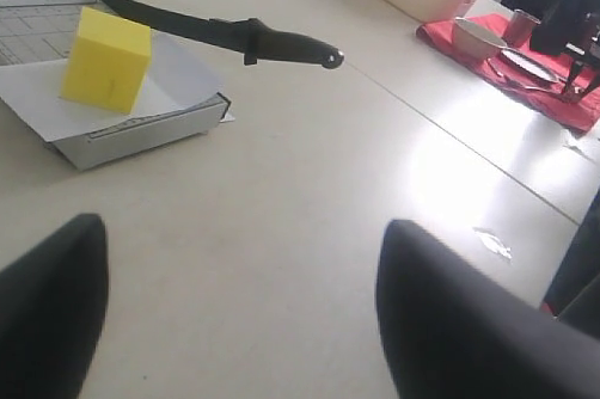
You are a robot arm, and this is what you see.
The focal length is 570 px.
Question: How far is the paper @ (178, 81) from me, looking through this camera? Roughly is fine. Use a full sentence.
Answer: The paper @ (178, 81) sits 0.58 m from the camera.

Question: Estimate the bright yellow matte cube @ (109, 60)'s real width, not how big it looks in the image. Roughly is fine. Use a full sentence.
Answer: The real-world width of the bright yellow matte cube @ (109, 60) is close to 0.06 m.

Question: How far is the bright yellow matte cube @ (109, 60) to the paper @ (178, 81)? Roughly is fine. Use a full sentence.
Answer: The bright yellow matte cube @ (109, 60) and the paper @ (178, 81) sit about 0.12 m from each other.

